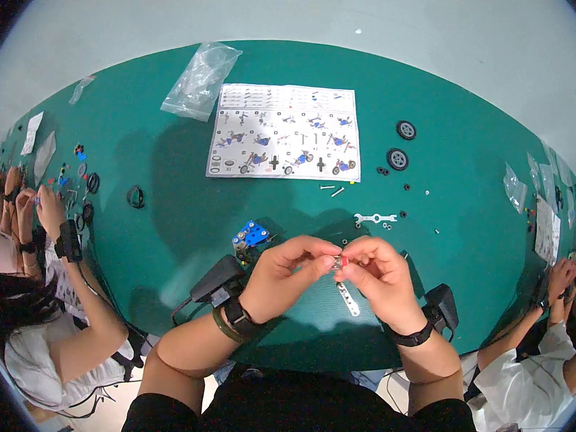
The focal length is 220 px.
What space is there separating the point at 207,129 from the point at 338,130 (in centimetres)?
21.1

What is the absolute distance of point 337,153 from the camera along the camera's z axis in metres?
0.321

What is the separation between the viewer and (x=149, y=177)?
1.037ft

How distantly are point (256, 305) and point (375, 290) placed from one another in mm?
128

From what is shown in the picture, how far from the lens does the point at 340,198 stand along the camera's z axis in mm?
314

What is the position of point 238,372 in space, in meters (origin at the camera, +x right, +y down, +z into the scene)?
(-0.105, 0.318, 0.363)

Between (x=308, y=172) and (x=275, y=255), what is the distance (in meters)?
0.143

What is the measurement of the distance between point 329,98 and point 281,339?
407mm

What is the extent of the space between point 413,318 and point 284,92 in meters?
0.383

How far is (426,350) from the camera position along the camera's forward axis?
0.220 meters

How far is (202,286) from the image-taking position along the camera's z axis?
0.239 metres

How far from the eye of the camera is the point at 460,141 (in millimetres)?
313

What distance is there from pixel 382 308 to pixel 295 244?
122 millimetres

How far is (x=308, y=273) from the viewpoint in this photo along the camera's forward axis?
22.6 cm

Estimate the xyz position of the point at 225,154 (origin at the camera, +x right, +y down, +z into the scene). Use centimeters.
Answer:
(-9.5, -9.2, 31.8)

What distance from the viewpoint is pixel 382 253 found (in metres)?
0.225

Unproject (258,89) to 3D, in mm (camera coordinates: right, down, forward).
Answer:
(-51, -211, 328)

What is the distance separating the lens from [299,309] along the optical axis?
1.015ft
